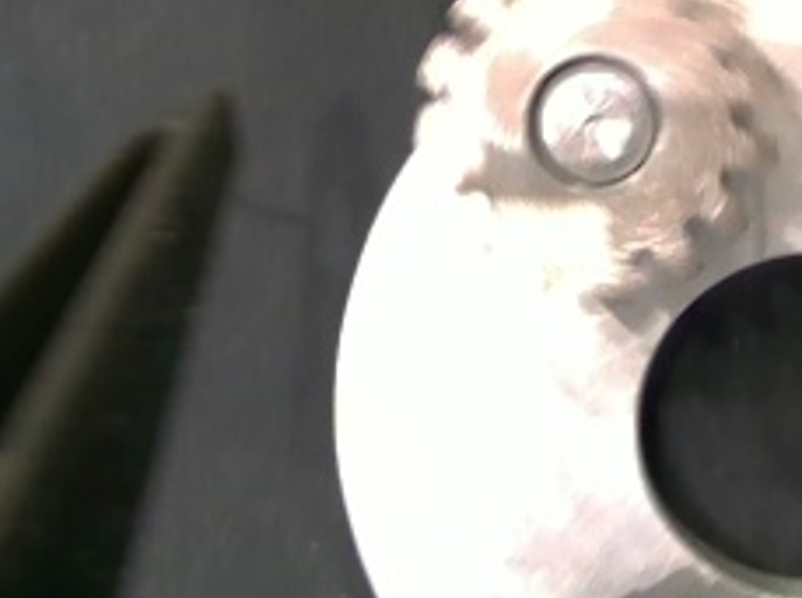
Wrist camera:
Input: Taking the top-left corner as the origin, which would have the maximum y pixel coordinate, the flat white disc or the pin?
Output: the flat white disc
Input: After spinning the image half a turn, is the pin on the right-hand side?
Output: no
